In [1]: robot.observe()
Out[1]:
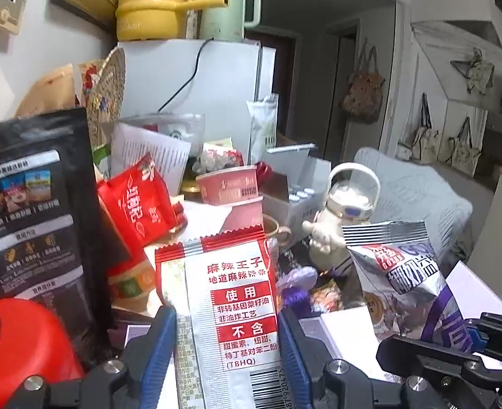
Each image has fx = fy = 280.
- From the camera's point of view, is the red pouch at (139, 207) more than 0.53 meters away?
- no
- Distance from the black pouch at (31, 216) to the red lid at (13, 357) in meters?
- 0.111 meters
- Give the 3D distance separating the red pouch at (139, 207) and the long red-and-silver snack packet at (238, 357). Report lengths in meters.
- 0.299 meters
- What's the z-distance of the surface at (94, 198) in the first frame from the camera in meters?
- 0.210 meters
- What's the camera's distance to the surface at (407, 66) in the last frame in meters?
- 1.568 meters
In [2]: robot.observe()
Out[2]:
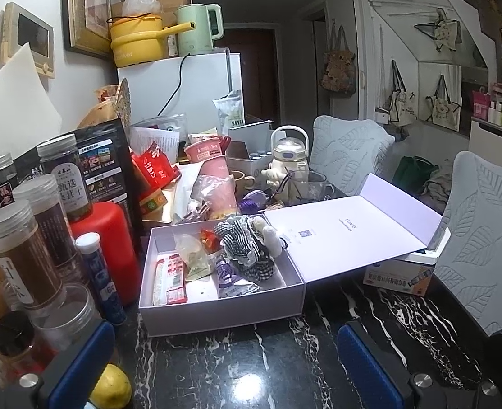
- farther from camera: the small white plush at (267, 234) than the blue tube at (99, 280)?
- yes
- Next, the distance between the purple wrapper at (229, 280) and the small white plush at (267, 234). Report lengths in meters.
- 0.085 meters
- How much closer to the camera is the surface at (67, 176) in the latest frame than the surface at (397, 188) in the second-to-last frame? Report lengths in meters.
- 0.369 meters
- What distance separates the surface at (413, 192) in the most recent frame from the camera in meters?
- 1.996 meters
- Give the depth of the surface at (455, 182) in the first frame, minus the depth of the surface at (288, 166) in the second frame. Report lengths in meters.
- 1.162 meters
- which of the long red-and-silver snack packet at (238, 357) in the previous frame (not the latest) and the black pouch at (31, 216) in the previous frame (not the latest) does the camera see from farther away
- the black pouch
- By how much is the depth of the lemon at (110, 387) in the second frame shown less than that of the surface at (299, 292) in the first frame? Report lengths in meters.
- 0.096 meters
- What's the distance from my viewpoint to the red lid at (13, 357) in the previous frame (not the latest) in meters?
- 0.096 meters
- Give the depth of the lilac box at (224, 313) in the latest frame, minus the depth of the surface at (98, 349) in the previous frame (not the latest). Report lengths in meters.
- 0.104 meters
